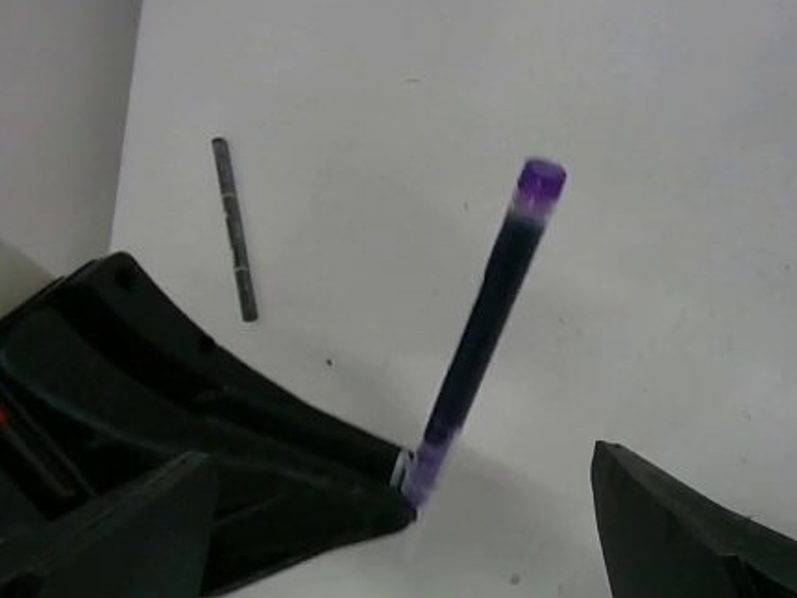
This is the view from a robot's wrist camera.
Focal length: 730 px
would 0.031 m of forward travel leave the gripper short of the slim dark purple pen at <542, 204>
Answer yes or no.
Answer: yes
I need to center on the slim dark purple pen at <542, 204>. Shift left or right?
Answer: right
